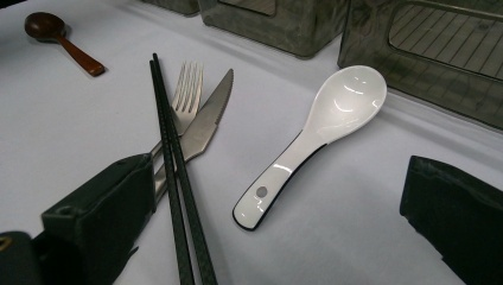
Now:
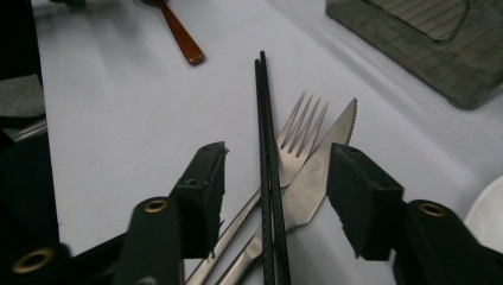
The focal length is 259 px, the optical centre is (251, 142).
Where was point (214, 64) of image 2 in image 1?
[114, 72]
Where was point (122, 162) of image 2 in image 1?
[28, 158]
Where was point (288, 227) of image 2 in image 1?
[188, 158]
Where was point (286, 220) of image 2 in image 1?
[185, 154]
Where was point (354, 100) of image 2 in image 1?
[230, 70]
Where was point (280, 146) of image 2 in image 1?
[175, 109]
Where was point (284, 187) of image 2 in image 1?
[181, 135]
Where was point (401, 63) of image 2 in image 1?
[261, 41]
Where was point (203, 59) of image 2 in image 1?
[104, 70]
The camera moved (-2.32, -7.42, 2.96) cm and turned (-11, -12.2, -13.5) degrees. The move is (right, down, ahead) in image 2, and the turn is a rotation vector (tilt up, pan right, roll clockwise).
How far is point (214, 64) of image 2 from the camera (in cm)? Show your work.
In image 1: (114, 72)
Lens distortion: small
Without the rotation = (114, 72) rotated by (11, 12.2, 13.5) degrees = (195, -1)
Shift in y = -1 - 64 = -65 px
Pixels from centre = -1 - 142 = -143 px
Depth = (focal length · move down - pixels from centre · move ahead) / shift = (259 · (-7.42) - (-143) · 2.96) / (-65) = (-1921.78 - (-423.28)) / (-65) = -1498.5 / (-65) = 23.1 cm
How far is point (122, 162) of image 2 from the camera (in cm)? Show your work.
In image 1: (28, 158)
Lens distortion: small
Without the rotation = (28, 158) rotated by (11, 12.2, 13.5) degrees = (114, 69)
Shift in y = 69 - 162 = -93 px
Pixels from centre = 69 - 142 = -73 px
Depth = (focal length · move down - pixels from centre · move ahead) / shift = (259 · (-7.42) - (-73) · 2.96) / (-93) = (-1921.78 - (-216.08)) / (-93) = -1705.7 / (-93) = 18.3 cm
